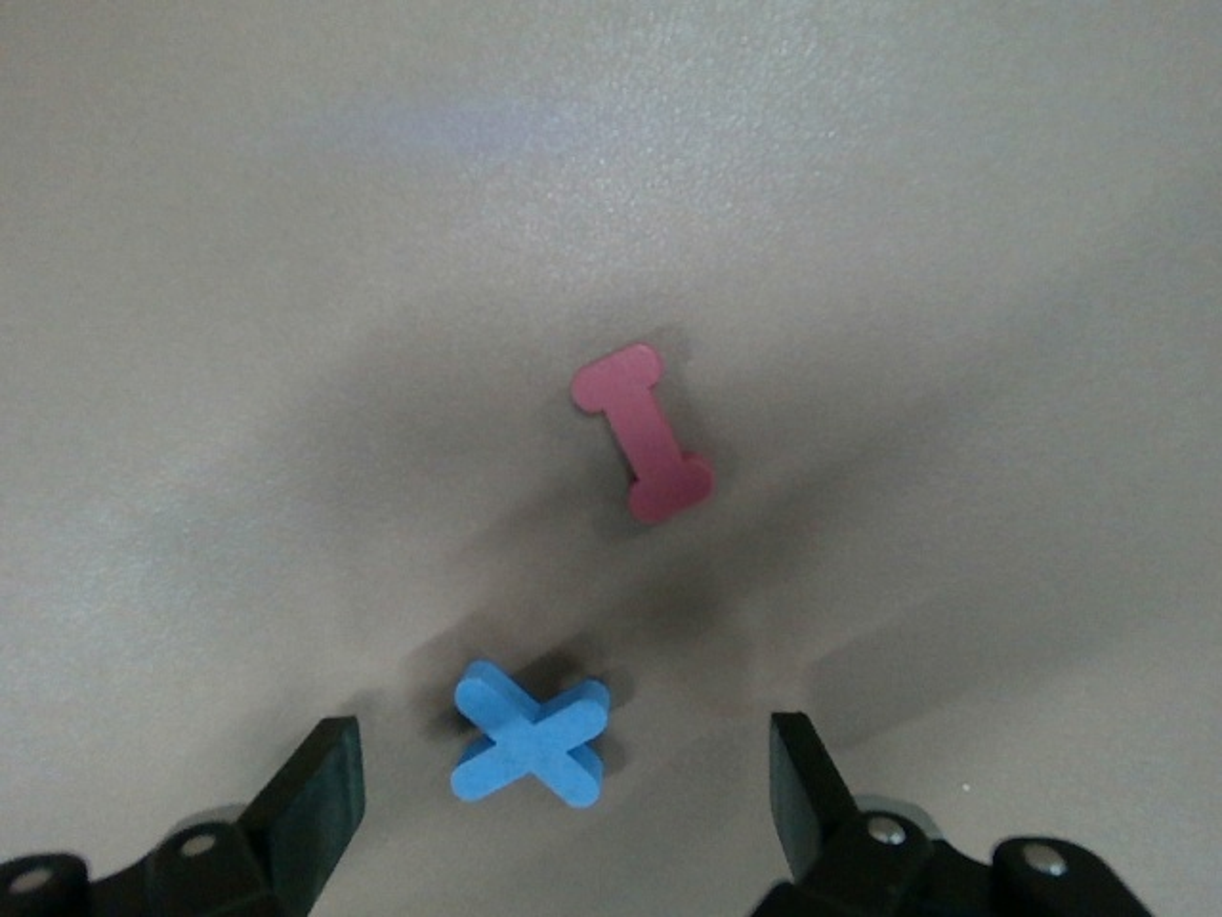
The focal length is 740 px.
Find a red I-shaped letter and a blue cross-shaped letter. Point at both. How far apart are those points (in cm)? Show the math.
Red I-shaped letter: at (613, 386), depth ≈ 13.4 cm
Blue cross-shaped letter: at (531, 736), depth ≈ 15.2 cm
Difference across the image ≈ 7.2 cm
Depth difference = 15.2 − 13.4 = 1.8 cm
Straight-line distance = √(difference across the image² + depth difference²) = √(7.2² + 1.8²) = 7.4 cm
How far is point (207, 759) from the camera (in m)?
0.16
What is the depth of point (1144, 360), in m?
0.14
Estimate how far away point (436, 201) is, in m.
0.13
